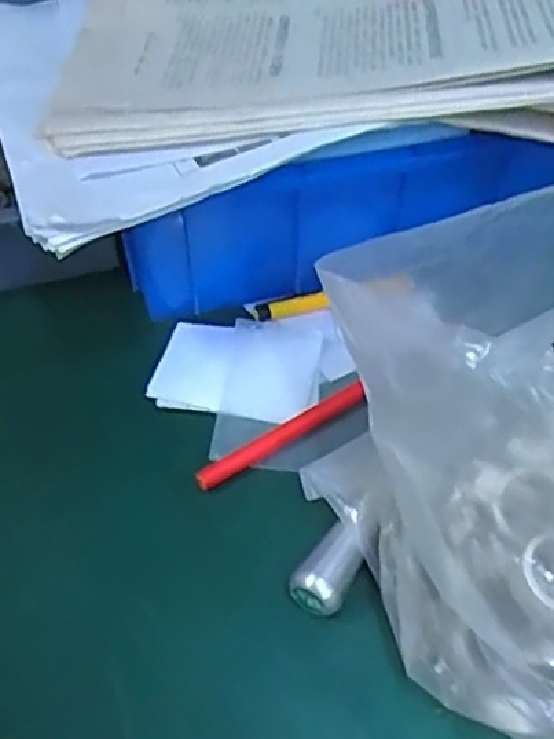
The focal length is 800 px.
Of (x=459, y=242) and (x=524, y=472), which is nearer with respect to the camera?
(x=524, y=472)

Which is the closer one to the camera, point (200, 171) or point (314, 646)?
point (314, 646)

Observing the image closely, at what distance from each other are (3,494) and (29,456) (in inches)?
0.92

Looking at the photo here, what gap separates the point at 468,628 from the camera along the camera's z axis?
25.7cm

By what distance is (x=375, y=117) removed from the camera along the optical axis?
1.136ft

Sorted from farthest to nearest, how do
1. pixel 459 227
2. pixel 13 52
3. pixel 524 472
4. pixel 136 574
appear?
pixel 13 52
pixel 136 574
pixel 459 227
pixel 524 472

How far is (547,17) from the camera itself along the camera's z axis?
36.0 centimetres

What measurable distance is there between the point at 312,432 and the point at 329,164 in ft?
0.403

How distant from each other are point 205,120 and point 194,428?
13.9cm

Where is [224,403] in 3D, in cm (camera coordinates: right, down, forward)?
(-2.5, 1.6, 37.7)

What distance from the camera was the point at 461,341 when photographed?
0.974 ft

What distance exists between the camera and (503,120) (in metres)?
0.358

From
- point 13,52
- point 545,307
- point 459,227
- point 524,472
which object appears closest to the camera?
point 524,472

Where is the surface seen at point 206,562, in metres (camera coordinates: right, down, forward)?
(-0.029, 0.081, 0.334)

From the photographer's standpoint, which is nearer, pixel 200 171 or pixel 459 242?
pixel 459 242

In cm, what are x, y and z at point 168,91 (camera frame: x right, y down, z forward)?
(-5.0, -12.8, 37.3)

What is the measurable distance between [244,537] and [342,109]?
0.190m

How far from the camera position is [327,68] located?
0.373 meters

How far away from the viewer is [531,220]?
10.88 inches

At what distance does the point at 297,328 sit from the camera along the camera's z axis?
1.329ft

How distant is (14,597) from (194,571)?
0.241ft

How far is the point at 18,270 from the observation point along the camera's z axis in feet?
1.417

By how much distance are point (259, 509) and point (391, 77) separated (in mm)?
198
